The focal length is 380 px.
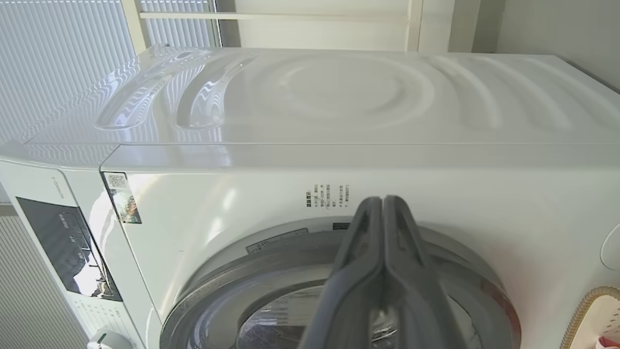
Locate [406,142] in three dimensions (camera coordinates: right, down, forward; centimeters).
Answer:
(10.8, -3.4, 41.1)

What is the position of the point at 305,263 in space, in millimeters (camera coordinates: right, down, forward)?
(-3, 90, 396)

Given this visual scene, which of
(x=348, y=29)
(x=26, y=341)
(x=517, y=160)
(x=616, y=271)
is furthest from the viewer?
(x=26, y=341)

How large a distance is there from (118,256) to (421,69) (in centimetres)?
48.3

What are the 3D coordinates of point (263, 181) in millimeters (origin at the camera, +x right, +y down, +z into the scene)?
(-44, 7, 392)

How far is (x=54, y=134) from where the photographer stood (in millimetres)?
463

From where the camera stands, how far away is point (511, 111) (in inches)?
17.93

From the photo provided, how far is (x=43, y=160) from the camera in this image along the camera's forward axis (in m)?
0.421

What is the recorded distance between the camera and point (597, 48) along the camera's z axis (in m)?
0.548

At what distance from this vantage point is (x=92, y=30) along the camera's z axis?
44.48 inches

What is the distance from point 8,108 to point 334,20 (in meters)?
1.043

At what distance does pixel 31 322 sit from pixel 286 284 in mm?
1807

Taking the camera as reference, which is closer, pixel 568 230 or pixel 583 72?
pixel 568 230

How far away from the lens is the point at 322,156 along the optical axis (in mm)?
401

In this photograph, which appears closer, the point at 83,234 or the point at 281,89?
the point at 83,234

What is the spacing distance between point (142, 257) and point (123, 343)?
0.177 metres

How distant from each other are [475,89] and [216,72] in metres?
0.391

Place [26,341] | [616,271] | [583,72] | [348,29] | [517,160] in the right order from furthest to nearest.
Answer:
[26,341]
[348,29]
[583,72]
[616,271]
[517,160]

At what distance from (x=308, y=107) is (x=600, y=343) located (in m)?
0.497

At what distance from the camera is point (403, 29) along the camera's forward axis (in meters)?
1.033

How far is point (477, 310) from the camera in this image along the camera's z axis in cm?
42.3

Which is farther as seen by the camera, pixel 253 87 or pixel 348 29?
pixel 348 29

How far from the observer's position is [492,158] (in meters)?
0.376
